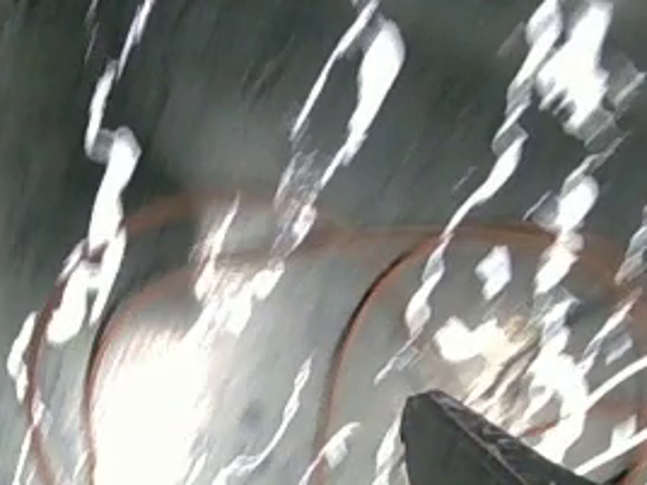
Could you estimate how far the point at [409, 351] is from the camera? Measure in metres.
0.267
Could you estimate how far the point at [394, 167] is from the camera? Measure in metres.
0.258
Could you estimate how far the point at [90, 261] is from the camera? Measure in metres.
0.237
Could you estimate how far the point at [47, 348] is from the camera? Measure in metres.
0.237
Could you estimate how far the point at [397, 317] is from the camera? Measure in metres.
0.265
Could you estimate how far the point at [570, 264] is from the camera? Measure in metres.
0.278
